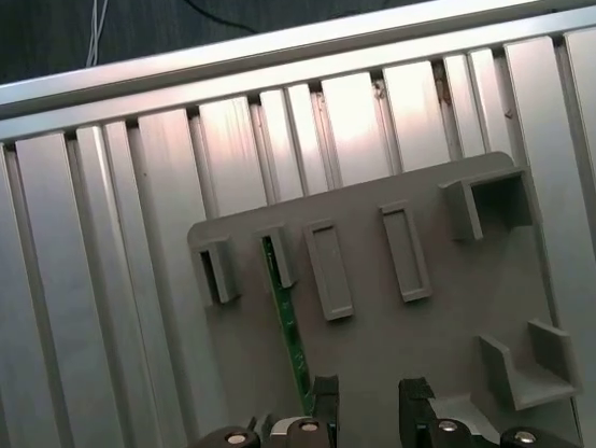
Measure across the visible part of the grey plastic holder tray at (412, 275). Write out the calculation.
True size ≈ 20.7 cm
Edge pixels: (220, 372), (545, 294)
Apparent size = √((545 - 220)² + (372 - 294)²) = 334 px
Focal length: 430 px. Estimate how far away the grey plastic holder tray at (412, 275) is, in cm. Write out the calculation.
Depth = focal length · true size / apparent size = 430 · 20.7 / 334 = 26.6 cm
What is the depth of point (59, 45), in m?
1.12
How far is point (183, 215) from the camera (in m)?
0.27
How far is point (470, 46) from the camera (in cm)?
27.1
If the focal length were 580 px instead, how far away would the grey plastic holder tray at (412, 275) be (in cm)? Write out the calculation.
Depth = focal length · true size / apparent size = 580 · 20.7 / 334 = 35.9 cm
